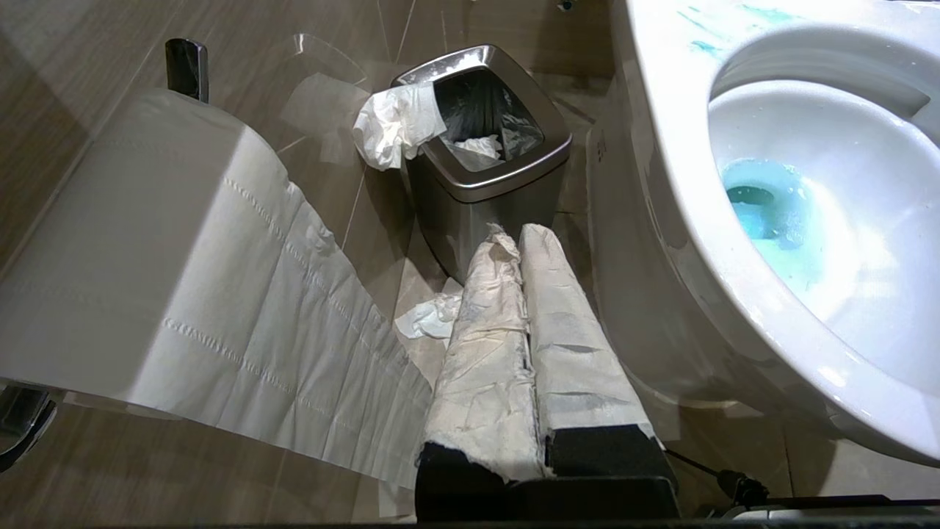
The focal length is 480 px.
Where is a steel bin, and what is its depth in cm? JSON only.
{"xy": [507, 176], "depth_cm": 55.4}
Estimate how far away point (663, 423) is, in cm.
70.0
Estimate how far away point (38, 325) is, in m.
0.14
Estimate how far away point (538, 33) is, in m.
1.03
